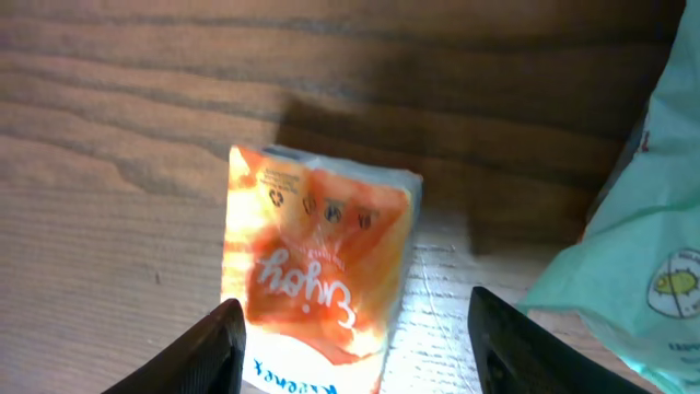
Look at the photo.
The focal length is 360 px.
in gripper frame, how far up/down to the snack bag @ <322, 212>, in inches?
1.1in up
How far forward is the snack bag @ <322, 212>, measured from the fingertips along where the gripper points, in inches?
0.4in
